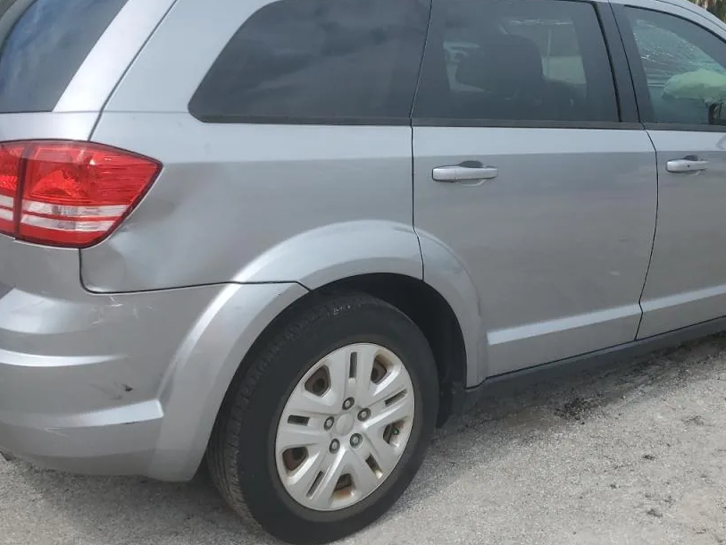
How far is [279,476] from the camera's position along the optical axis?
8.79ft

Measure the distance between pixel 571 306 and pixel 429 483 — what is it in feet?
2.68

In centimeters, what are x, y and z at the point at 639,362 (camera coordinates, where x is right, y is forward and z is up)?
(134, 441, -43)

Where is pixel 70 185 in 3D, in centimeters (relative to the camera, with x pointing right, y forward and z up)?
(-73, 226, 22)

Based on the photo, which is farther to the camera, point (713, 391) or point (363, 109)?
point (713, 391)

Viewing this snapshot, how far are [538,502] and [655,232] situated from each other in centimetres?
113

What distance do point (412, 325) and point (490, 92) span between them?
2.78 ft

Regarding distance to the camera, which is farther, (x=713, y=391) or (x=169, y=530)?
(x=713, y=391)

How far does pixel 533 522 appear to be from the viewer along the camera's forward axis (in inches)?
118

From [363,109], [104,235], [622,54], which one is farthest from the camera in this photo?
[622,54]

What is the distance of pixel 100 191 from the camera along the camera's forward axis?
2.26 metres

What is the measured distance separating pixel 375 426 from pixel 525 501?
67 centimetres

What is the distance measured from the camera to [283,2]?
2617mm

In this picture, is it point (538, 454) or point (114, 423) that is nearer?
point (114, 423)

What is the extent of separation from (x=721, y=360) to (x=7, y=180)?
11.4 feet

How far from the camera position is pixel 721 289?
3.87m

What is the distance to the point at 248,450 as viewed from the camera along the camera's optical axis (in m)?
2.59

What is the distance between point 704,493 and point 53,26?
2.61 m

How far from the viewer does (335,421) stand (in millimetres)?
2749

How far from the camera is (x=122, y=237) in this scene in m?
2.29

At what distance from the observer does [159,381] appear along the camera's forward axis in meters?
2.44

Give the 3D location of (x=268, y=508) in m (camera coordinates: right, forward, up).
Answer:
(-0.28, 2.69, -0.69)

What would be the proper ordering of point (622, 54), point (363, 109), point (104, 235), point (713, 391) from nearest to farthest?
point (104, 235), point (363, 109), point (622, 54), point (713, 391)
